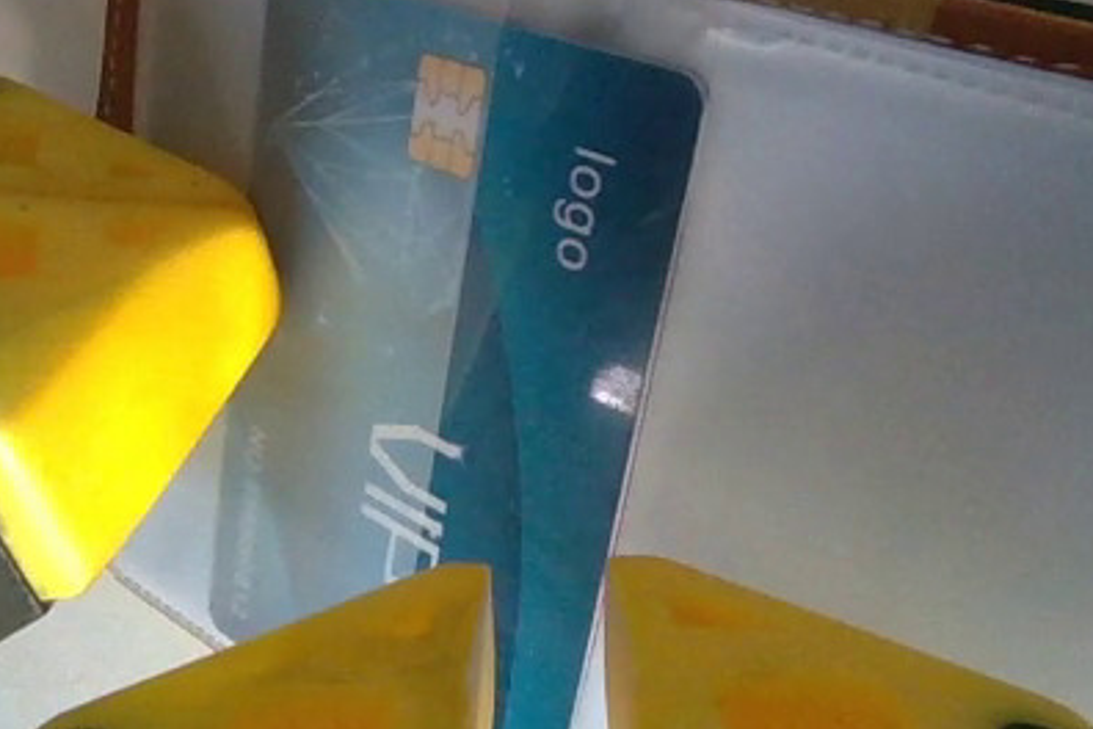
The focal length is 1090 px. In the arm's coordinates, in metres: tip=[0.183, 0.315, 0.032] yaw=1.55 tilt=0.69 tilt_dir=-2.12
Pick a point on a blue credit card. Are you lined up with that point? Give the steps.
Blue credit card: pixel (470, 178)
Going straight down, the gripper lands at: (618, 565)
Gap right in the image ≈ -0.016 m
Gap up in the image ≈ 0.037 m
Image right, in the arm's axes = (cos(yaw), sin(yaw)) = (cos(1.55), sin(1.55)) = (0.021, 1.000)
Image up, in the arm's axes = (-sin(yaw), cos(yaw)) = (-1.000, 0.021)
Move = gap right · image right + gap up · image up = -0.016 · (0.021, 1.000) + 0.037 · (-1.000, 0.021) = (-0.037, -0.015) m
Target = tip + move = (0.183, 0.315) + (-0.037, -0.015) = (0.146, 0.300) m
Length of the move = √((-0.037)² + (-0.015)²) = 0.040 m
Lined up (within 0.02 m)? 0.040 ≥ 0.02, so no
